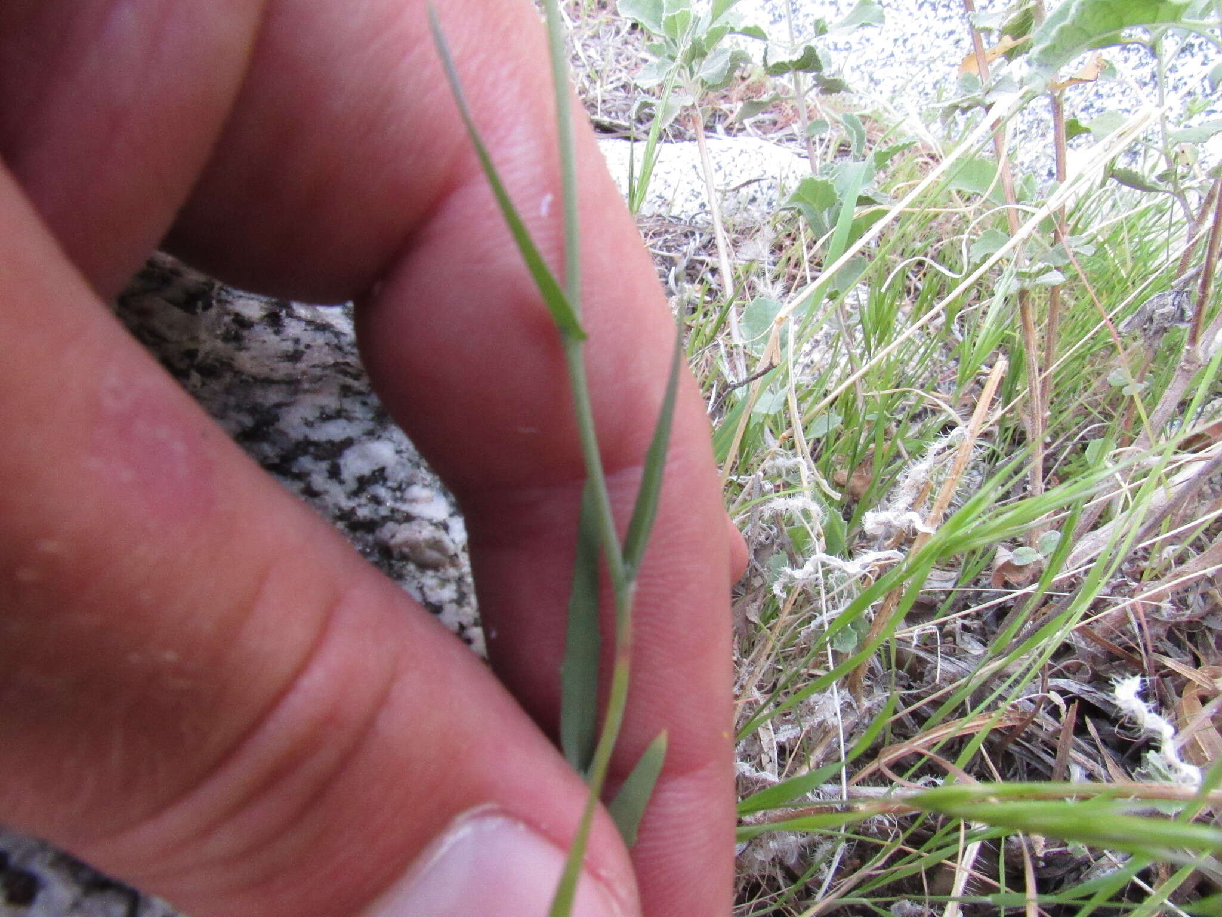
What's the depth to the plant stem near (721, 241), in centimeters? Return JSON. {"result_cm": 27.4}
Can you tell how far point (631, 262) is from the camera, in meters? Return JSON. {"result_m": 0.207}
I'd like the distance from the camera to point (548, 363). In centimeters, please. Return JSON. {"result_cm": 18.4}
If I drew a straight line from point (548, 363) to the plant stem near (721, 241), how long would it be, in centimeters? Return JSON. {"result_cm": 10.5}
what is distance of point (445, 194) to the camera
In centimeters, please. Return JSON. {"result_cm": 19.8}
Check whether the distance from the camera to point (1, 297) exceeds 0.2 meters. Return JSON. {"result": false}
